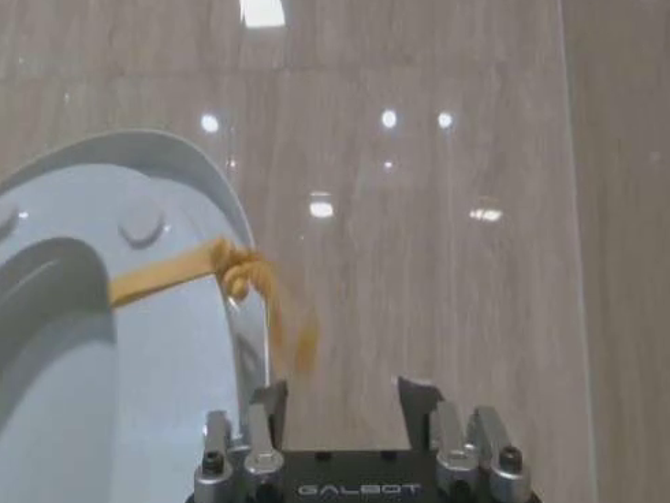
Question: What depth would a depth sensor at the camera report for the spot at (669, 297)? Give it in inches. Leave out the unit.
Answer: 13.5

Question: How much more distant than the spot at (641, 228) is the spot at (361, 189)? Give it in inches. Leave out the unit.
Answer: 7.3

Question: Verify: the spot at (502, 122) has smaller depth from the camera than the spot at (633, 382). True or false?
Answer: false

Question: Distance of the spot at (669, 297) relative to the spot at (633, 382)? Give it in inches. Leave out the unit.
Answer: 3.0

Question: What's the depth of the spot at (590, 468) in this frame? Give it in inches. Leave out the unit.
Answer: 17.6

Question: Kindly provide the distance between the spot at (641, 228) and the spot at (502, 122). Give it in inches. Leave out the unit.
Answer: 8.5

